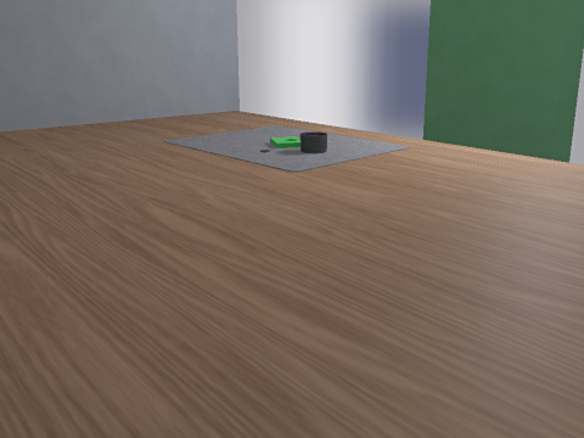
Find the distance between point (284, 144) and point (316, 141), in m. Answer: 0.09 meters
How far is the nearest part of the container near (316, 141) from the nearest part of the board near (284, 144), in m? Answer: 0.02 meters
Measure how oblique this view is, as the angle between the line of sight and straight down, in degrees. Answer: 72°
